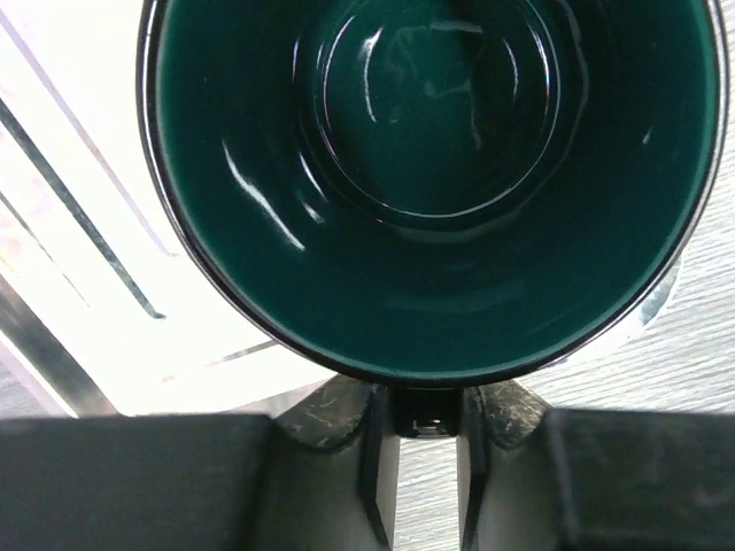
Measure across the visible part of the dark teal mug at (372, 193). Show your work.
Physical size ≈ 10.1 cm
Edge pixels: (160, 193), (706, 193)
Apparent size = 706 - 160 = 546 px
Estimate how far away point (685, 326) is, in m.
0.185
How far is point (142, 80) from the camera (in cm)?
8.8
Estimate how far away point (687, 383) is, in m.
0.196
